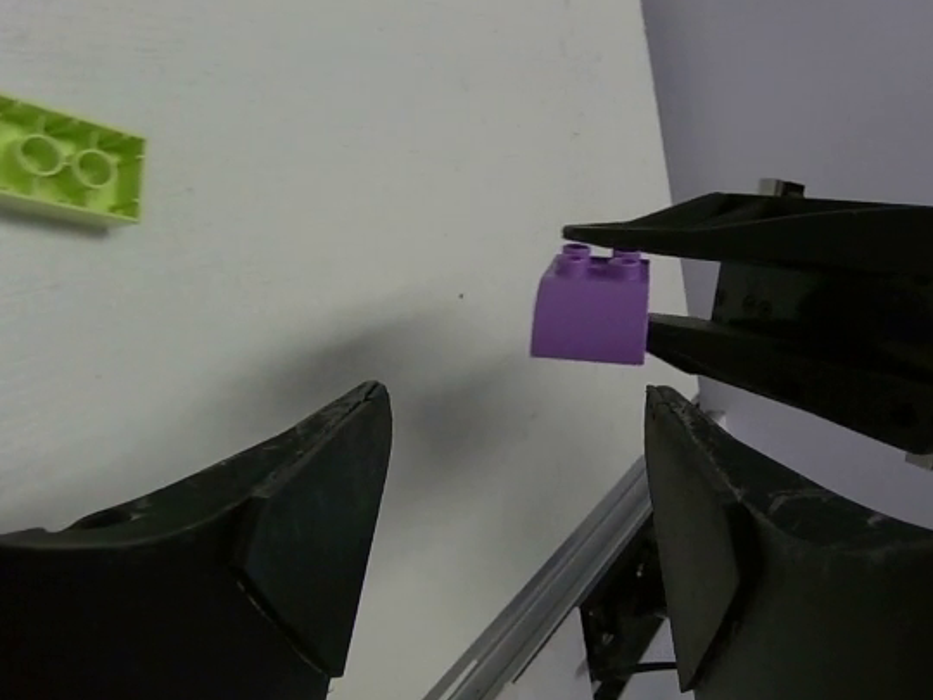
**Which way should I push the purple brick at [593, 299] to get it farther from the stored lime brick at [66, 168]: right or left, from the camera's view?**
right

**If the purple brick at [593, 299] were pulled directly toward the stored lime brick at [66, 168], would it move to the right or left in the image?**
left

